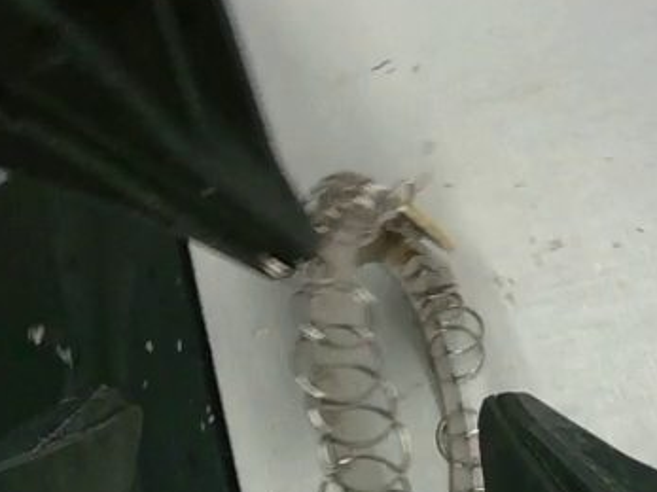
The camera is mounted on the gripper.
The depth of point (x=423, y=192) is 356 mm.
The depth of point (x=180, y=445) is 345 mm.
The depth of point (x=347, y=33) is 394 mm.
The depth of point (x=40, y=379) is 371 mm.
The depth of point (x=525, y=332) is 323 mm.
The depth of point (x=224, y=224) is 200 mm.
